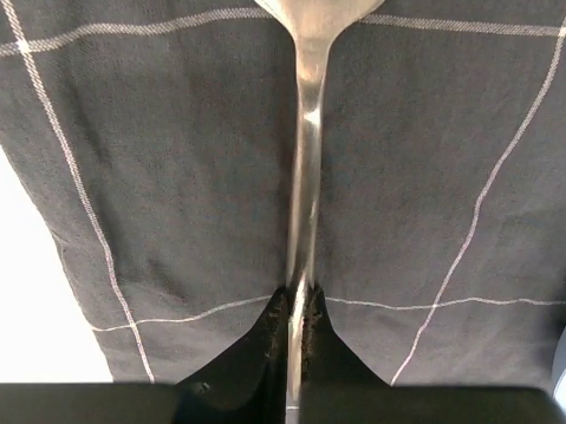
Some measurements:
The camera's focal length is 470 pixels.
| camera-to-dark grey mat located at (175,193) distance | 4 in |
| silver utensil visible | true |
